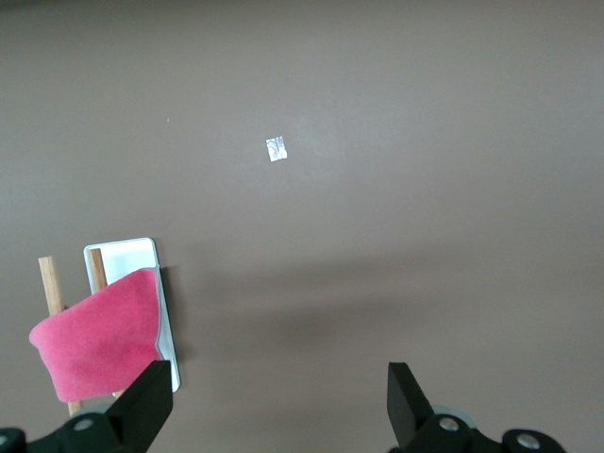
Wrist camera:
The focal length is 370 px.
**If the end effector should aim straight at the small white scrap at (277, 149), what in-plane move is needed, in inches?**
left: 1.1 inches, up: 5.8 inches

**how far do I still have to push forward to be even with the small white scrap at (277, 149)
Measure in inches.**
14.8 inches

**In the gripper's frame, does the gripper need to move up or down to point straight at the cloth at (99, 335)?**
down

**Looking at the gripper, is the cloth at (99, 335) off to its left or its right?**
left

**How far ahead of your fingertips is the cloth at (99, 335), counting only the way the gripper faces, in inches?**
10.5 inches

